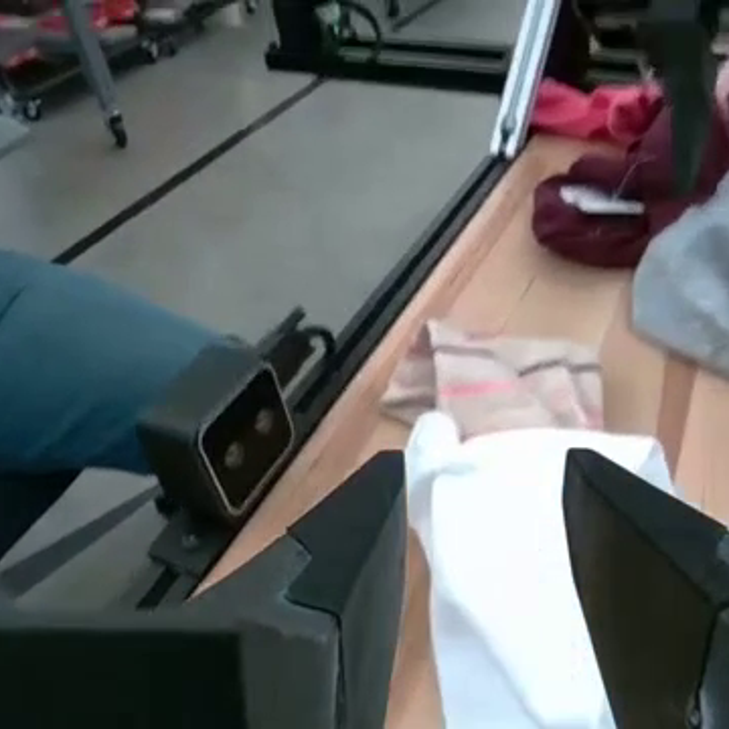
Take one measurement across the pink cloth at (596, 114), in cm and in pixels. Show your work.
Physical size ~ 3.6 cm
Edge pixels: (595, 141), (597, 89)
Size in the image = sqrt((597 - 595)**2 + (141 - 89)**2) = 52 px
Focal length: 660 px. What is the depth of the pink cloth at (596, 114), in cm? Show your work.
Depth = focal length * physical size / size in the image = 660 * 3.6 / 52 = 45.7 cm
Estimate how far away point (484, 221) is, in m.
0.398
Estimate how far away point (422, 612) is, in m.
0.214
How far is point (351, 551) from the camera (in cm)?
7.0
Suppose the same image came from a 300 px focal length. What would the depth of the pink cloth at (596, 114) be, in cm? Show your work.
Depth = focal length * physical size / size in the image = 300 * 3.6 / 52 = 20.8 cm
